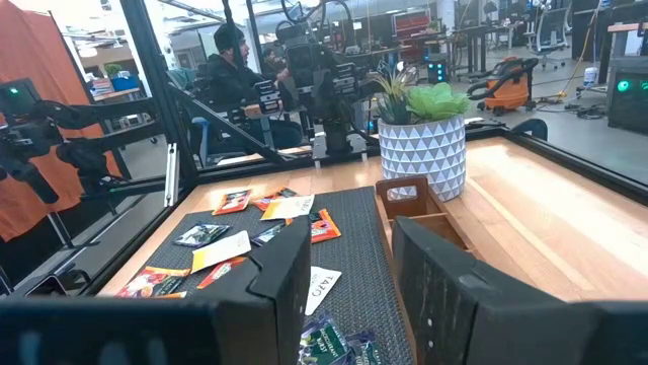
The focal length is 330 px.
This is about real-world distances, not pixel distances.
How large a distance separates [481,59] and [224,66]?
3.172 meters

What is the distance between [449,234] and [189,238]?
0.385 meters

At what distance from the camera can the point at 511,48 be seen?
3.799 meters

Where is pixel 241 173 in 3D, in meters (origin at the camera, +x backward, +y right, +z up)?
(-0.766, -0.188, 0.020)

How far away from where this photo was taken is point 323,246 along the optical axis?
0.439 metres

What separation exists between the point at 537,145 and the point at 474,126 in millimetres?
174

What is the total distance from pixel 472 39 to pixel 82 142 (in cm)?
401.3

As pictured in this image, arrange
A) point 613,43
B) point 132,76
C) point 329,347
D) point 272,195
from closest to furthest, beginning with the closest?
point 329,347 → point 272,195 → point 613,43 → point 132,76

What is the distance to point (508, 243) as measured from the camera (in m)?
0.375

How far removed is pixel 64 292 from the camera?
398mm

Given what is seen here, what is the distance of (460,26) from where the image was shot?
3655mm

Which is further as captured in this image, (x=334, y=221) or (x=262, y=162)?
(x=262, y=162)

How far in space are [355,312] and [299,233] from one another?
9.90 inches

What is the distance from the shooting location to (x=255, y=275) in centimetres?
6.8

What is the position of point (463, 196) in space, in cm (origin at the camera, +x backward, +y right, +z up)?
(-50.4, 21.6, -2.1)

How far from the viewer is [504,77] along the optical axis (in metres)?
3.289

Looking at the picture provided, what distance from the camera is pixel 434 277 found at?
79mm

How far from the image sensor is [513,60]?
329.2cm

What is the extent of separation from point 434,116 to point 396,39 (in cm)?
350.2

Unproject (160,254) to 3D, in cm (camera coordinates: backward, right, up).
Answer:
(-48.7, -24.1, -10.7)

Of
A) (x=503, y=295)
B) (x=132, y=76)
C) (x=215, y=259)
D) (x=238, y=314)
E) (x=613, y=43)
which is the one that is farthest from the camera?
(x=132, y=76)

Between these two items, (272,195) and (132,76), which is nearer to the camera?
(272,195)

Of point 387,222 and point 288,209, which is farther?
point 288,209
